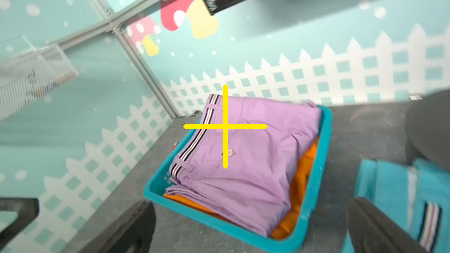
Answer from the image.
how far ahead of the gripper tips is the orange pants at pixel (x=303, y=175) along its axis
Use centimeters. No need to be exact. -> 20cm
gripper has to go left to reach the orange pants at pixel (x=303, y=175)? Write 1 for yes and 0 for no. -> 0
